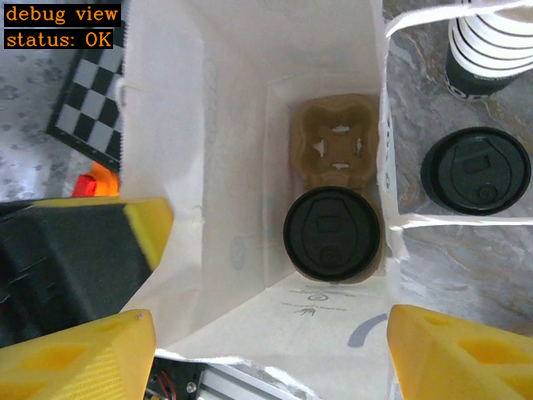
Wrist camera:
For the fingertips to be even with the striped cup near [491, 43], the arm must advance 0.199 meters.
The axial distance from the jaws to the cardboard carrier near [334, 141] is 0.321 meters.
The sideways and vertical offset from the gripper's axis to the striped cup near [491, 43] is 0.167 meters to the right and 0.076 meters up.
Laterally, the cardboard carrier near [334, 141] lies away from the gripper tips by 0.082 meters to the right.
